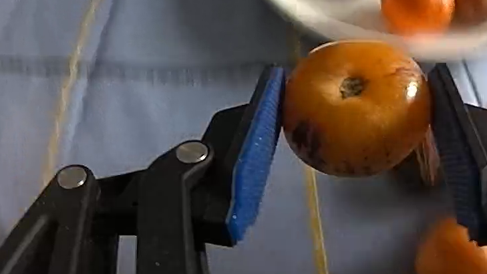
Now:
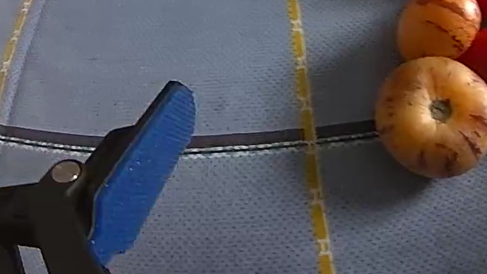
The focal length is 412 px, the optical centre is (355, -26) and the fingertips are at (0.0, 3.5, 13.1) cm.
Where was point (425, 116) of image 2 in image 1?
out of view
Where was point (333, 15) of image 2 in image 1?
[355, 232]
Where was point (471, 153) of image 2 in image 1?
out of view
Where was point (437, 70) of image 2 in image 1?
out of view
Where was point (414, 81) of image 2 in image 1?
out of view
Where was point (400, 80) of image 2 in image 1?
out of view
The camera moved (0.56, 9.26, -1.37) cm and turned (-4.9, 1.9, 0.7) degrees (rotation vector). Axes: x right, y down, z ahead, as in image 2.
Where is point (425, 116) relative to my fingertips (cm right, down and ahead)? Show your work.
Same point in image 1: out of view, so can't triangulate
Depth by eye ≈ 13.8 cm
Right of the camera ≈ 2.5 cm
Down from the camera ≈ 5.0 cm
From the fingertips = (right, down, depth) - fingertips = (2.5, 5.0, 13.8) - (0.0, 3.5, 13.1) = (2.5, 1.5, 0.7) cm
Between the fingers? maybe
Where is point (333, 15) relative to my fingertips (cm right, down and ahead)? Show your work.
Same point in image 1: (355, 232)
Lens distortion: too large to triangulate
Depth by eye ≈ 20.2 cm
Right of the camera = (x - centre x) × depth / focal length = (333 - 355) × 20.2 / 412 = -1.1 cm
Down from the camera = (y - centre y) × depth / focal length = (15 - (-26)) × 20.2 / 412 = 2.0 cm
From the fingertips = (right, down, depth) - fingertips = (-1.1, 2.0, 20.2) - (0.0, 3.5, 13.1) = (-1.1, -1.5, 7.1) cm
Between the fingers? no
